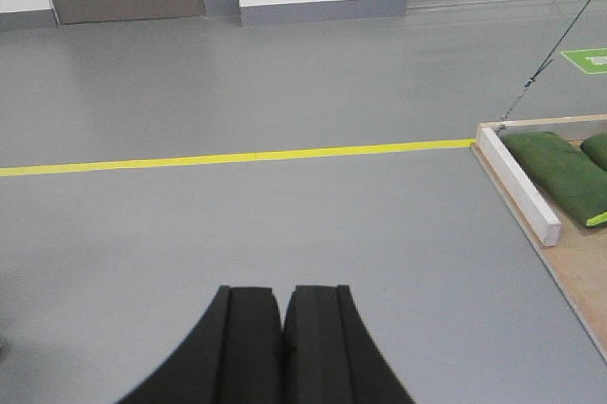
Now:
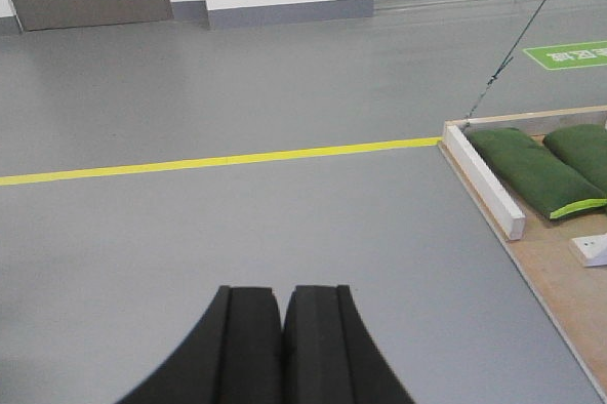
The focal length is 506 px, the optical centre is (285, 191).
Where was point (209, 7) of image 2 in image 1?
[242, 4]
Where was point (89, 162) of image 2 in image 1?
[121, 154]
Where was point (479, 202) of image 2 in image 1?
[512, 206]
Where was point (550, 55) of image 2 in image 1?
[589, 59]
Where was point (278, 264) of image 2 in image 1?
[305, 261]
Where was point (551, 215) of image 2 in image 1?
[587, 222]
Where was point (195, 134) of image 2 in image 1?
[225, 130]
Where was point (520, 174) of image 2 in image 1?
[556, 179]
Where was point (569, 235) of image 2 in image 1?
[606, 243]
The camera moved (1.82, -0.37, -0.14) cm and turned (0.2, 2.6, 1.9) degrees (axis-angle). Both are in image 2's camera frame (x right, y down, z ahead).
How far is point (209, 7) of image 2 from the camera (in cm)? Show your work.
Match in image 1: (242, 4)
Lens distortion: small
Corrected for the turn = (242, 4) rotated by (-0.2, -2.6, -1.9) degrees = (213, 7)
Shift in x = 213 − 209 = 4 px, too small to triangulate
Depth by eye ≈ 298.8 cm
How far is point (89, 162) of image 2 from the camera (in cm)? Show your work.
Match in image 1: (121, 154)
Lens distortion: small
Corrected for the turn = (121, 154) rotated by (-0.2, -2.6, -1.9) degrees = (94, 161)
Shift in x = 94 − 89 = 5 px, too small to triangulate
Depth by eye ≈ 190.6 cm
